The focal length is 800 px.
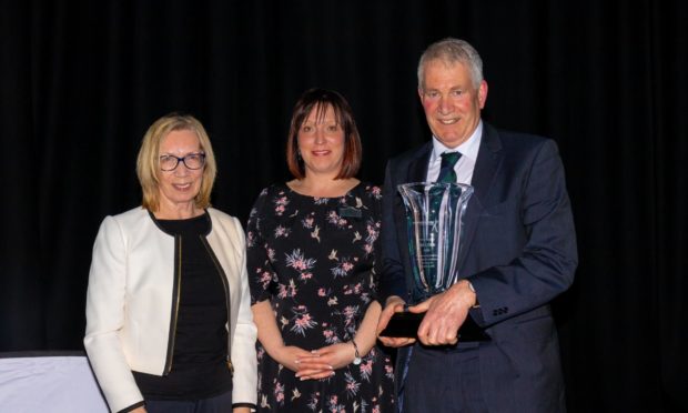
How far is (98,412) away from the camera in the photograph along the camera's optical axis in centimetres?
304

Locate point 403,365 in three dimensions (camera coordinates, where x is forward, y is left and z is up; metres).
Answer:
(2.39, -0.18, -0.48)

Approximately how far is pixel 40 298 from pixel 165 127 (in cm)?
180

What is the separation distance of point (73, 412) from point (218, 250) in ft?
3.03

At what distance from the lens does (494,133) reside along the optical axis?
2.35 meters

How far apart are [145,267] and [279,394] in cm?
76

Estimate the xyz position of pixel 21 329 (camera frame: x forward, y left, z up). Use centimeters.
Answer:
(400, 161, -61)

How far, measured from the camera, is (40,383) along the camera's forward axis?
3.00 m

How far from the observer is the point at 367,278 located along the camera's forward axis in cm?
300

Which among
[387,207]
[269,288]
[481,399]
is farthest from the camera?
[269,288]

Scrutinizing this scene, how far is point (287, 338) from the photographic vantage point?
2.96m

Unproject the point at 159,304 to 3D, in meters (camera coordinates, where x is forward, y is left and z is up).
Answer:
(2.51, 0.58, -0.31)

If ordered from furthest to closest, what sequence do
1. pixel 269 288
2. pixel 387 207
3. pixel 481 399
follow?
1. pixel 269 288
2. pixel 387 207
3. pixel 481 399

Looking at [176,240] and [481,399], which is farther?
[176,240]

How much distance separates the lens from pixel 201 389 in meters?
2.52

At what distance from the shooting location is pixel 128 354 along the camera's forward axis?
2512 mm

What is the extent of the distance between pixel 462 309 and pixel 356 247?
94 cm

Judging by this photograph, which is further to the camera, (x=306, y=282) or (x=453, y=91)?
(x=306, y=282)

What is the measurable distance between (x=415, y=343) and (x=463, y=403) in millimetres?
227

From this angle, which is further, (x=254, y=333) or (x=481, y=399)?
(x=254, y=333)

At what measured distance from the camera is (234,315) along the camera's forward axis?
2.68 meters

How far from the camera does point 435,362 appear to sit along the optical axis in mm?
2236

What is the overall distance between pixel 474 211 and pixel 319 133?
3.35ft
